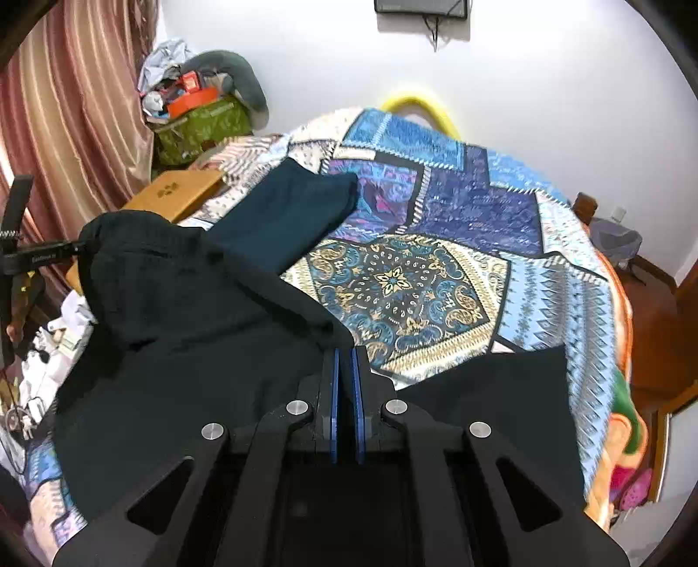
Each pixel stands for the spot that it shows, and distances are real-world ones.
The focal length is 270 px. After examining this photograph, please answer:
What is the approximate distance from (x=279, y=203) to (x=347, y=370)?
39.6 centimetres

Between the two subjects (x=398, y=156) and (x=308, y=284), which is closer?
(x=308, y=284)

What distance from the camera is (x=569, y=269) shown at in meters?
0.26

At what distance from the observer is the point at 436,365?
23.1 cm

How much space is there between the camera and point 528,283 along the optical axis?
266 mm

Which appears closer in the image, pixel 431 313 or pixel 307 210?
pixel 431 313

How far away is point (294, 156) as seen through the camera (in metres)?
0.55

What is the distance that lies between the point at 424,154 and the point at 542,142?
3.223 feet

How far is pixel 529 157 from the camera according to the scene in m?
0.98

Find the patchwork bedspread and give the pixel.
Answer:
[480,244]

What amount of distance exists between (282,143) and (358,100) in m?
0.84

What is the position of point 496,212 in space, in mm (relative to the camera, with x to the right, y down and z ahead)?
(240, -120, 356)

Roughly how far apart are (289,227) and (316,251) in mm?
97

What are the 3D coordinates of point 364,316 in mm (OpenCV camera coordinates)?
(22, 27, 265)

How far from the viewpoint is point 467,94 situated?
2.926 ft

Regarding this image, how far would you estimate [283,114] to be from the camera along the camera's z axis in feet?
4.35

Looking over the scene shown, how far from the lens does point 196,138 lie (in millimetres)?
1116

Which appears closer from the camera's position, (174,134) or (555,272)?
(555,272)
